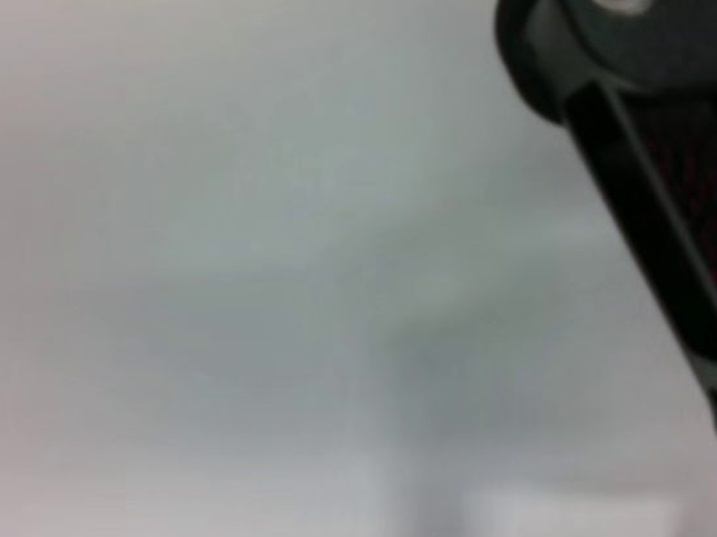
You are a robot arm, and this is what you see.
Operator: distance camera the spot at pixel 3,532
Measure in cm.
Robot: 20.9 centimetres from the camera.
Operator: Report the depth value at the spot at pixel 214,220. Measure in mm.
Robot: The depth is 208 millimetres.
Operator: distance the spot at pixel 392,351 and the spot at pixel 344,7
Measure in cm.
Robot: Somewhere around 9.1 centimetres.
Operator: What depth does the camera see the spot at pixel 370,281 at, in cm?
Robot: It's 20.3 centimetres away.
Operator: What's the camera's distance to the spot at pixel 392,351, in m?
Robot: 0.201 metres, roughly.
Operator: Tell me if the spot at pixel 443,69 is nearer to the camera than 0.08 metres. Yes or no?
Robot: no
